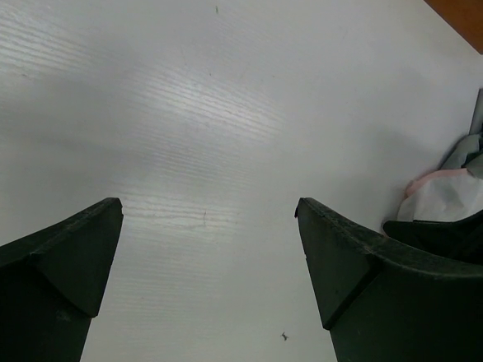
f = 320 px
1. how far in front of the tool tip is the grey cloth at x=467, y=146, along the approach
191 millimetres.
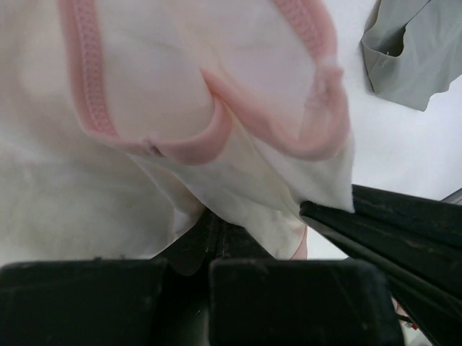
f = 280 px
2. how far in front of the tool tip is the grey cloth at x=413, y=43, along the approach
87 millimetres.
